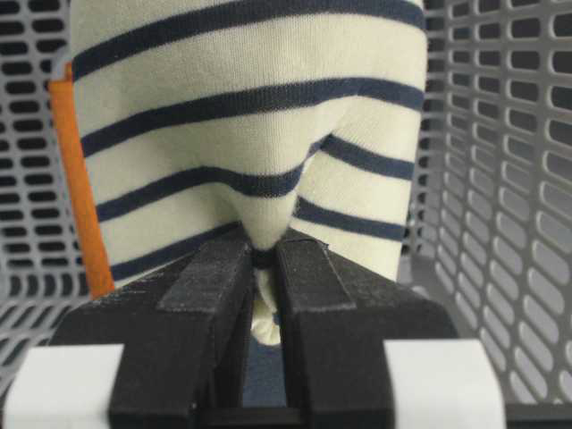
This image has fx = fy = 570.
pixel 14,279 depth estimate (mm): 370
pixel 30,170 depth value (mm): 337
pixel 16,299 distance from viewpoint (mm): 363
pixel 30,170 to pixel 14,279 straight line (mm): 80
